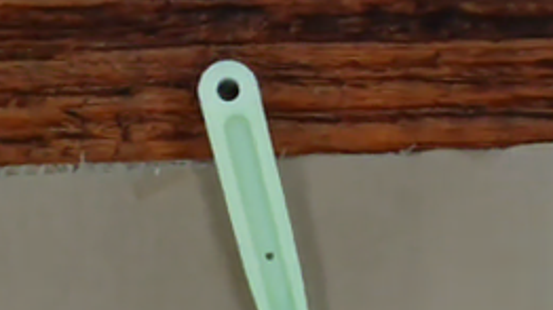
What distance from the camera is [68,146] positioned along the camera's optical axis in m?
0.401

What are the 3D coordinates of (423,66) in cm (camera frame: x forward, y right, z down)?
(40.6, 6.3, -3.8)

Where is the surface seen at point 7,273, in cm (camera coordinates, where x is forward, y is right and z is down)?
(39.8, -11.2, 4.9)

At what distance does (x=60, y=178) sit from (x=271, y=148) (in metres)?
0.089

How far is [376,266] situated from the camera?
402 millimetres

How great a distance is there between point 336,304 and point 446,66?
112 mm

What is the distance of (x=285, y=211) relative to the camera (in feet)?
1.295

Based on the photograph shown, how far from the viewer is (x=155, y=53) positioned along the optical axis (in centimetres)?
40.3

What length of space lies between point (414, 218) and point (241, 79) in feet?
0.309

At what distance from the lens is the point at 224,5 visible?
1.329 ft

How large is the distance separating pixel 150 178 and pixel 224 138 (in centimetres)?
3.7

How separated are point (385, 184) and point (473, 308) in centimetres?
6.5

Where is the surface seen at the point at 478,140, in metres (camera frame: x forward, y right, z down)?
(0.406, 0.086, -0.006)

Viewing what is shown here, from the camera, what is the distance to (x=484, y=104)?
407 millimetres

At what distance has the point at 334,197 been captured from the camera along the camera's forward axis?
403 mm

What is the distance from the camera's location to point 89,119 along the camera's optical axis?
402 millimetres

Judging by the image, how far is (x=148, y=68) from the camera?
0.403 meters

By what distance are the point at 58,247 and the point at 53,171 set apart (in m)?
0.032
